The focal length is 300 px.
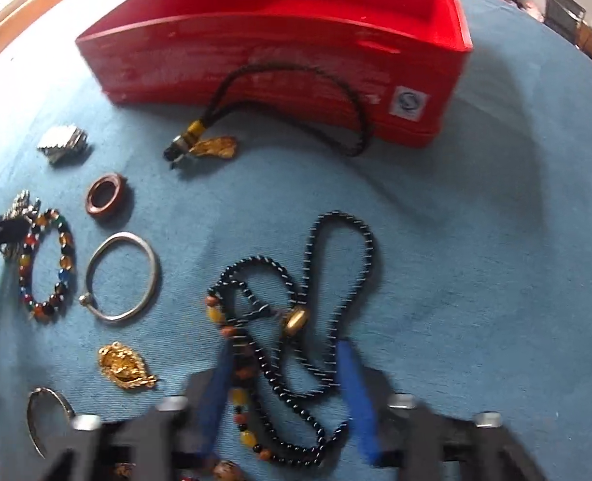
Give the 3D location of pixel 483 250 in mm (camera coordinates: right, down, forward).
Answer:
(82, 2, 112)

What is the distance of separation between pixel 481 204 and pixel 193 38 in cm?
16.3

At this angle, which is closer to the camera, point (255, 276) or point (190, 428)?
point (190, 428)

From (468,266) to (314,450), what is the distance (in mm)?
95

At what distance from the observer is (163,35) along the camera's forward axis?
11.9 centimetres

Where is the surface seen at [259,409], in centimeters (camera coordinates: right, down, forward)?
(-1.3, 6.0, 9.3)

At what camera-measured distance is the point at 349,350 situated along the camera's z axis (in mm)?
96

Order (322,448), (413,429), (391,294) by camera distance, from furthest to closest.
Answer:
(391,294)
(322,448)
(413,429)

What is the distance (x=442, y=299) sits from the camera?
0.345ft

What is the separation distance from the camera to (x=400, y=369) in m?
0.10

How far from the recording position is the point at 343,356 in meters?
0.09

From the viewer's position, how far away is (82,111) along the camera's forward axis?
16.8cm

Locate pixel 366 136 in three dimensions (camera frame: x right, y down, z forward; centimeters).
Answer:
(3.4, -5.1, 13.7)

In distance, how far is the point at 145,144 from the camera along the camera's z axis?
14.4cm

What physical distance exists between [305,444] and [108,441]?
0.219 ft

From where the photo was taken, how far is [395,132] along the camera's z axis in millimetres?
139

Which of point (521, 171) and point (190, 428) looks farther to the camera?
point (521, 171)

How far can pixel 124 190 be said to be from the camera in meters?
0.13

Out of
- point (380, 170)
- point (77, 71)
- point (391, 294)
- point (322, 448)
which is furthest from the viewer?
point (77, 71)

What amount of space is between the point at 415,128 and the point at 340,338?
109mm

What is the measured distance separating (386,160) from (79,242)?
0.16 m

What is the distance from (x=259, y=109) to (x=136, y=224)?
3.42 inches

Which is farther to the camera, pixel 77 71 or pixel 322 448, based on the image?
pixel 77 71
